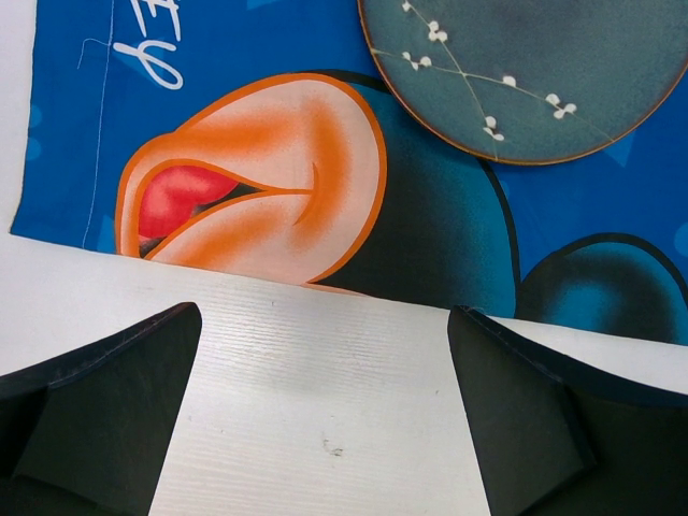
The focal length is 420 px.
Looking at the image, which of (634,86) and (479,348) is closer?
(479,348)

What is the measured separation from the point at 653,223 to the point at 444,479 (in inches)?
9.33

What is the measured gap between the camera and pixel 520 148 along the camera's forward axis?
0.850 ft

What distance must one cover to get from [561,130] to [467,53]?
0.078 meters

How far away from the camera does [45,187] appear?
27.2 centimetres

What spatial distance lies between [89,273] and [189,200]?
86 mm

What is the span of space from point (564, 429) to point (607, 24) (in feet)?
0.973

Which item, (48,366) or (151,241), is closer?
(48,366)

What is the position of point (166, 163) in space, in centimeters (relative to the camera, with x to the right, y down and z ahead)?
(-11.3, -6.6, 27.3)

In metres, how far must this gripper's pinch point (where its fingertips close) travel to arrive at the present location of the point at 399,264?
0.146

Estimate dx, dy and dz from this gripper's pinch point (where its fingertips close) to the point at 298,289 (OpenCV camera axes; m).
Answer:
(-0.023, 0.000, 0.140)

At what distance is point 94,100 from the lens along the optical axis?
0.876ft

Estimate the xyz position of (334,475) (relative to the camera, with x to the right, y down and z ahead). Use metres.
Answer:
(-0.003, 0.155, 0.308)

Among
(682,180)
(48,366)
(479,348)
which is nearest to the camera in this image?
(48,366)

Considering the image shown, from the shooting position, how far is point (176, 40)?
264mm

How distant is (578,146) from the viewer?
0.847 ft

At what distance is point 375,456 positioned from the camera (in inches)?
12.09

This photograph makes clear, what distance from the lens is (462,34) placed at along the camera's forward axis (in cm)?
26.5

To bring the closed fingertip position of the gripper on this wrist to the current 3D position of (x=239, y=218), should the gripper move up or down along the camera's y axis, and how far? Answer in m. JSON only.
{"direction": "up", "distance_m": 0.048}

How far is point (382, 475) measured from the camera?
309 mm

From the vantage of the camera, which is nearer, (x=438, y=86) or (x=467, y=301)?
(x=438, y=86)

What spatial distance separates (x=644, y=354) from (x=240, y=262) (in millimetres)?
299

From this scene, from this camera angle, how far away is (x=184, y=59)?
0.871 feet

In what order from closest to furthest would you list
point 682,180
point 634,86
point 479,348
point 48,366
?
point 48,366, point 479,348, point 634,86, point 682,180

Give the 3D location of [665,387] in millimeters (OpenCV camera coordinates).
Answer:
(242, 91, 308)

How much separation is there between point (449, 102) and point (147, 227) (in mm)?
211

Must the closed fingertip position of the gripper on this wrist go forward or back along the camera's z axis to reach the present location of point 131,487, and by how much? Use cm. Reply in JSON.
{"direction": "back", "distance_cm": 4.8}
